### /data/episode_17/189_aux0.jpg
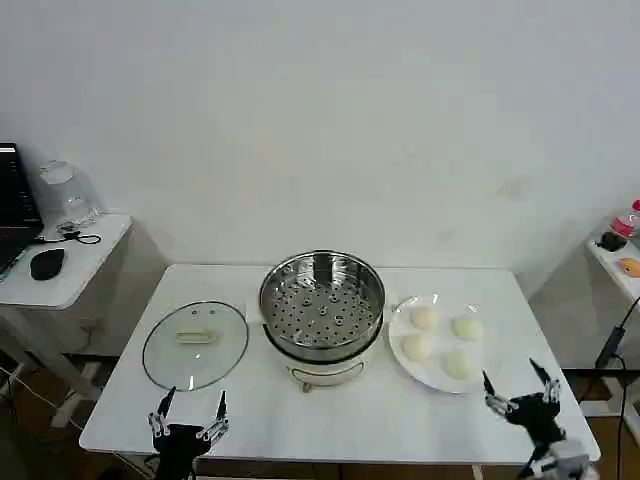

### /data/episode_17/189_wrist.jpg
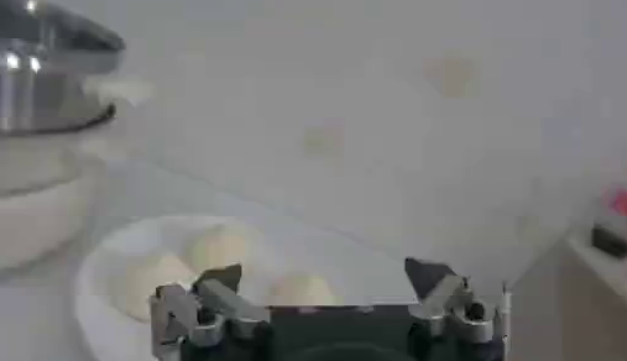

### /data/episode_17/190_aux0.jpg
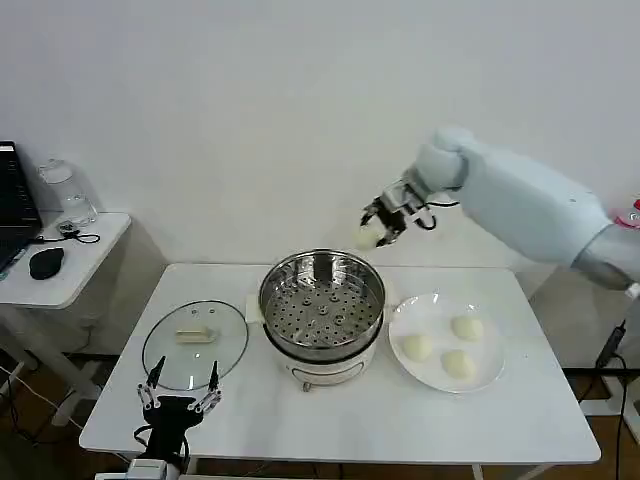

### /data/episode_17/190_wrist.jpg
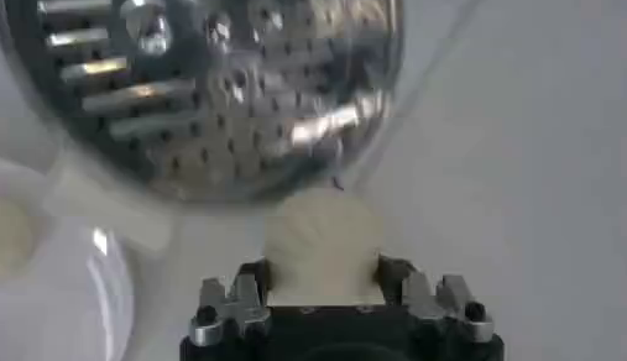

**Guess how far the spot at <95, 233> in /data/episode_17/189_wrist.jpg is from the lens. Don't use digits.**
Nineteen inches

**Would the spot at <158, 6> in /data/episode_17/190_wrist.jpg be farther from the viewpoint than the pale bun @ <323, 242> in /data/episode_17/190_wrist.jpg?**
Yes

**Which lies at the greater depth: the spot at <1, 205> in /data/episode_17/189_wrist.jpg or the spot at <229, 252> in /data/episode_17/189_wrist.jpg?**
The spot at <229, 252> in /data/episode_17/189_wrist.jpg

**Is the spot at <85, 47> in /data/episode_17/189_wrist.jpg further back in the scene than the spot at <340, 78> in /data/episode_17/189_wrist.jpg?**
No

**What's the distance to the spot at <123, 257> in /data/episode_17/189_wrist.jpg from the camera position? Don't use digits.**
Seventeen inches

